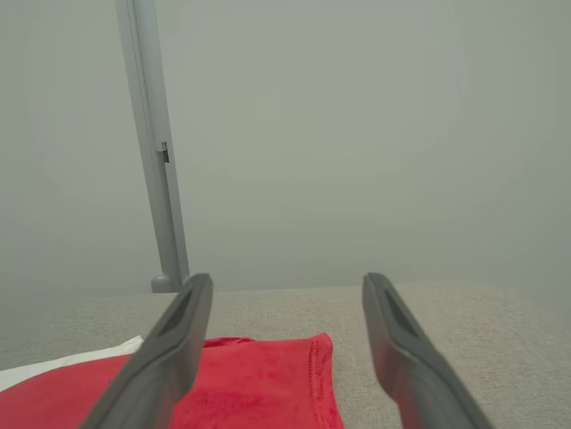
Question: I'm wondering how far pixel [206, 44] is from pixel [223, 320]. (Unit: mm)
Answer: Best guess: 459 mm.

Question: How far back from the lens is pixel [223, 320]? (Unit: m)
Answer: Maybe 0.353 m.

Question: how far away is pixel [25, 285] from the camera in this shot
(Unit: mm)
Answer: It's about 728 mm away.

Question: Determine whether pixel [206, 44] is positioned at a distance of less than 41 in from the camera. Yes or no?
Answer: Yes

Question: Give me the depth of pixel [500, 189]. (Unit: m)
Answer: Close to 0.684 m.

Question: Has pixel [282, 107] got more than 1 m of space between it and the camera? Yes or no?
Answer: No

